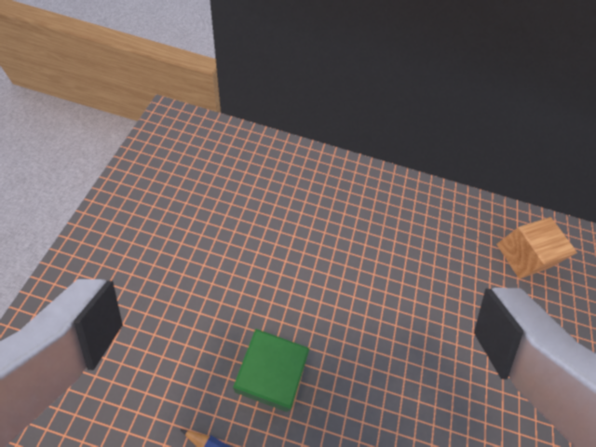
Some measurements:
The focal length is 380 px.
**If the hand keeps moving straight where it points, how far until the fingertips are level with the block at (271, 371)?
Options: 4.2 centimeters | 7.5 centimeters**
7.5 centimeters

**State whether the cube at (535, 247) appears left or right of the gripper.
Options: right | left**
right

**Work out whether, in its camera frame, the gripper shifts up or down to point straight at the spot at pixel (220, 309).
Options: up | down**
down

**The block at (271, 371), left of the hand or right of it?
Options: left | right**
left

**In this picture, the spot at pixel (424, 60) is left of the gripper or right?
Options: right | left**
right

